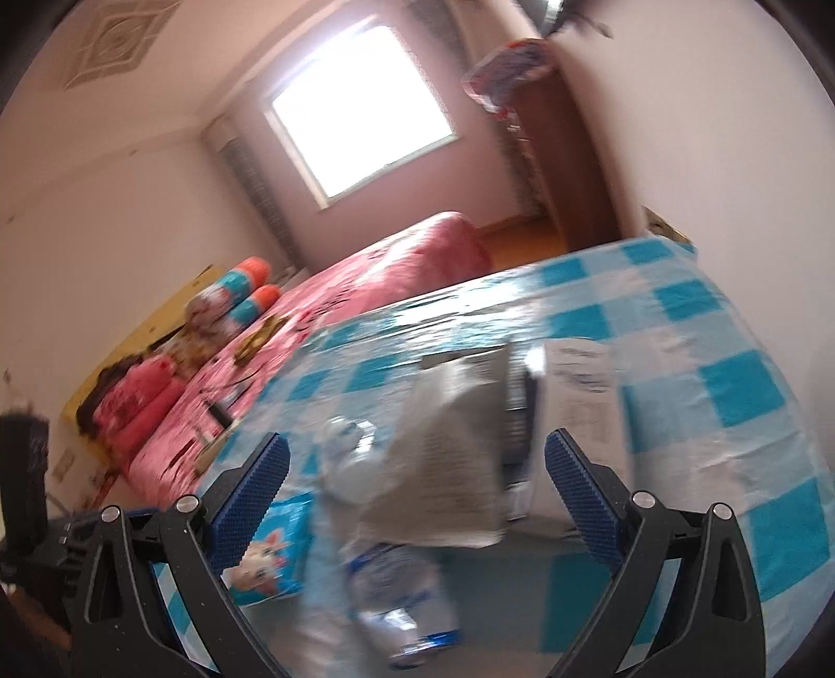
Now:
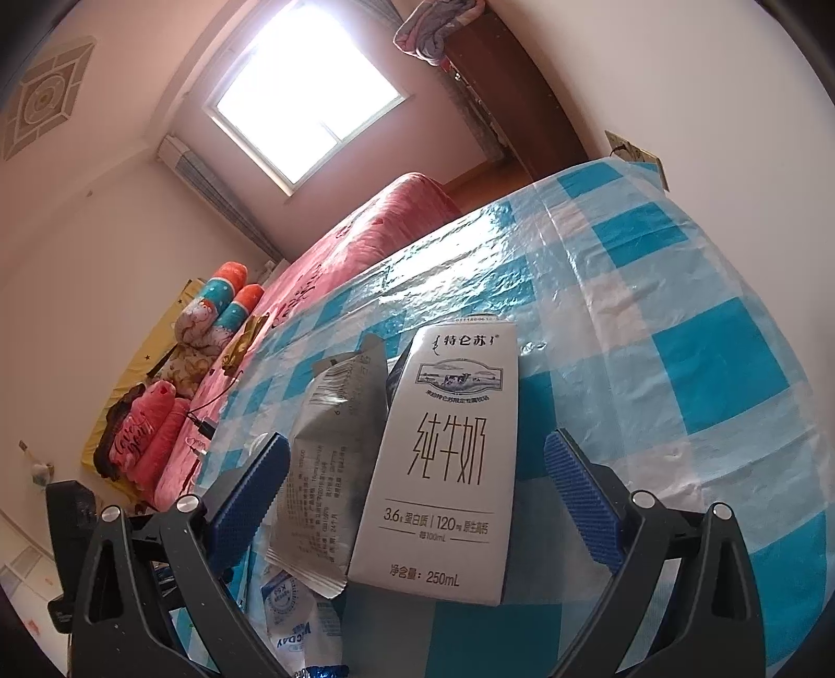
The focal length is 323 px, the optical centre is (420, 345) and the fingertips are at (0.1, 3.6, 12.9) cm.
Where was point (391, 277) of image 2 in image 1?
[467, 302]
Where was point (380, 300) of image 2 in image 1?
[458, 319]
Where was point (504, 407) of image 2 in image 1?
[613, 399]
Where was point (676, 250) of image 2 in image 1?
[713, 314]
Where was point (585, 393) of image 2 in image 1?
[655, 400]
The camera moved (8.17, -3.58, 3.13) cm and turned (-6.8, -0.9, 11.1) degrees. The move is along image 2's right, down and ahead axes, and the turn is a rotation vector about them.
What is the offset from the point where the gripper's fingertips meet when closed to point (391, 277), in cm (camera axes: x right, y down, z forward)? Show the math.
Same point in image 1: (467, 302)
Lens distortion: small
With the camera's turn undone = (467, 302) rotated by (6.8, 0.9, -11.1) degrees = (460, 253)
Disparity in x = 460 - 391 = 69 px
Pixels from centre = 460 - 420 = 40 px
Depth = (focal length * move right - pixels from centre * move ahead) / disparity = (323 * 8.17 - 40 * 3.13) / 69 = (2638.91 - 125.2) / 69 = 2513.71 / 69 = 36.4 cm
Right of the camera = (x - centre x) * depth / focal length = (391 - 420) * 36.4 / 323 = -3.3 cm
Down from the camera = (y - centre y) * depth / focal length = (277 - 345) * 36.4 / 323 = -7.7 cm
From the fingertips = (right, down, depth) - fingertips = (-3.3, -7.7, 36.4) - (0.1, 3.6, 12.9) = (-3.4, -11.3, 23.5) cm
Would closing now pinch that exact spot? no
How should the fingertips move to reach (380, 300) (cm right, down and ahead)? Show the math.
Same point in image 1: (458, 319)
Lens distortion: small
With the camera's turn undone = (458, 319) rotated by (6.8, 0.9, -11.1) degrees = (454, 272)
Disparity in x = 454 - 380 = 74 px
Pixels from centre = 454 - 420 = 34 px
Depth = (focal length * move right - pixels from centre * move ahead) / disparity = (323 * 8.17 - 34 * 3.13) / 74 = (2638.91 - 106.42) / 74 = 2532.49 / 74 = 34.2 cm
Right of the camera = (x - centre x) * depth / focal length = (380 - 420) * 34.2 / 323 = -4.2 cm
Down from the camera = (y - centre y) * depth / focal length = (300 - 345) * 34.2 / 323 = -4.8 cm
From the fingertips = (right, down, depth) - fingertips = (-4.2, -4.8, 34.2) - (0.1, 3.6, 12.9) = (-4.3, -8.4, 21.3) cm
Would closing now pinch that exact spot? no
